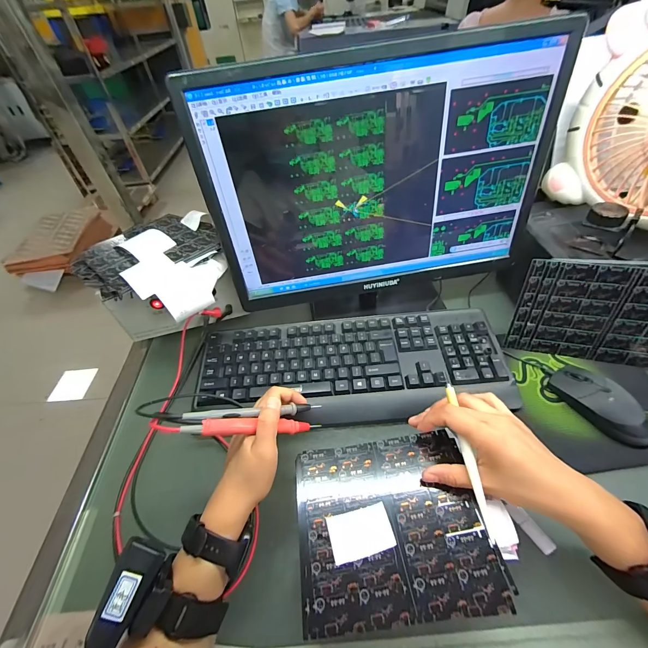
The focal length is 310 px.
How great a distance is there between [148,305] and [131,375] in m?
0.118

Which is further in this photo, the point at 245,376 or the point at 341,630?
the point at 245,376

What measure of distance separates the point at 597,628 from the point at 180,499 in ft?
1.412

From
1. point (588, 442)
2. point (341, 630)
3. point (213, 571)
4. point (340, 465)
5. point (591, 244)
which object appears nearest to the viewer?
point (341, 630)

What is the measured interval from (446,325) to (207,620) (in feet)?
1.408

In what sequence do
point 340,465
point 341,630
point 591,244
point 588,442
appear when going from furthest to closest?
point 591,244 > point 588,442 > point 340,465 > point 341,630

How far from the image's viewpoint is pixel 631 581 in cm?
24.6

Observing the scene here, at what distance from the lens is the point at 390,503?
0.301 metres

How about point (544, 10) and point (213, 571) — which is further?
point (544, 10)

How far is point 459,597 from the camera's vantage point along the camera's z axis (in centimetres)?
25.3

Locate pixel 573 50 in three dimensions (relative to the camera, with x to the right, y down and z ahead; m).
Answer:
(0.271, -0.297, 0.338)

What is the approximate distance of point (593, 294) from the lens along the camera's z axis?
40.8 centimetres

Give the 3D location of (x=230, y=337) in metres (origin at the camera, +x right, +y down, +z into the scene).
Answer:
(-0.145, 0.022, 0.484)

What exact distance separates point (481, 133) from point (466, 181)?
55mm

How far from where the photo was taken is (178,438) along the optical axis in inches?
16.55

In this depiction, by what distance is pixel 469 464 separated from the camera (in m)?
0.293

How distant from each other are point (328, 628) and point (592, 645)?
23.9cm

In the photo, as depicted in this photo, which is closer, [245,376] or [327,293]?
[245,376]

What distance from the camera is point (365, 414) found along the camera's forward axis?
0.417m

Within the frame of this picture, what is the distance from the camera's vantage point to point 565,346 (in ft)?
1.499

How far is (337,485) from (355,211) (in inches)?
13.11

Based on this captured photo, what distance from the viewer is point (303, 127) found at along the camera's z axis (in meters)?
0.353

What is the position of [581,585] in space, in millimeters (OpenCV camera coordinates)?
(245, 249, 297)
